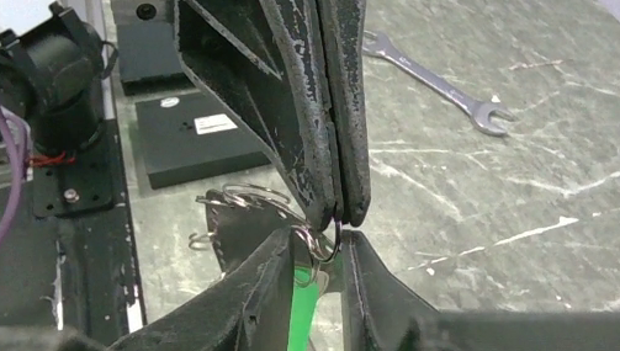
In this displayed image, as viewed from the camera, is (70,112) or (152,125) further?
(152,125)

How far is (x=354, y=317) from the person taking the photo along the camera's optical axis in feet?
0.284

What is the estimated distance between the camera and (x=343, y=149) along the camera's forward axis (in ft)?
0.433

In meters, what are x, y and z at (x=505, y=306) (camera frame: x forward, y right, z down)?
(0.479, 0.179, 0.119)

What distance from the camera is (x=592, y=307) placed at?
48.2 centimetres

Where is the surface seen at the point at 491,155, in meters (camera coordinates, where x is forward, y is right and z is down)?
(0.587, 0.203, -0.022)

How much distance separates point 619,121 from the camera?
0.631 m

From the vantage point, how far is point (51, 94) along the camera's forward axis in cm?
45.6

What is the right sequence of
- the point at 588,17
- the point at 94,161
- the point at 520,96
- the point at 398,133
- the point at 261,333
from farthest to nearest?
the point at 588,17 > the point at 520,96 > the point at 398,133 > the point at 94,161 > the point at 261,333

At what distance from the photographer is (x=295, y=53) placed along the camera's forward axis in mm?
126

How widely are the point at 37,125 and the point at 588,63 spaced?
0.659 meters

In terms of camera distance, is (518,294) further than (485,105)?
No

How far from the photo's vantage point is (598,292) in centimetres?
49.1

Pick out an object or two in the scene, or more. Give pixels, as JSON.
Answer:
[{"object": "green key", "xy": [303, 301]}]

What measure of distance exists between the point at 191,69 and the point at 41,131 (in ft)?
1.324

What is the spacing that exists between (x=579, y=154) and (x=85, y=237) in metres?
0.529

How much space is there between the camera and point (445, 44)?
2.286 ft

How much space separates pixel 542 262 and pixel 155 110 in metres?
0.421
